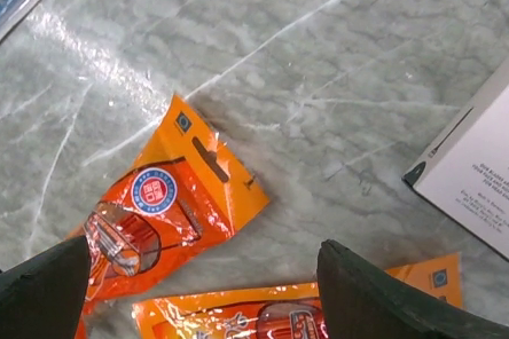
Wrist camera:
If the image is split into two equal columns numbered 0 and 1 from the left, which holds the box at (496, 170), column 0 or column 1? Column 1.
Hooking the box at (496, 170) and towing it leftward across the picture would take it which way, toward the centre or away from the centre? Toward the centre.
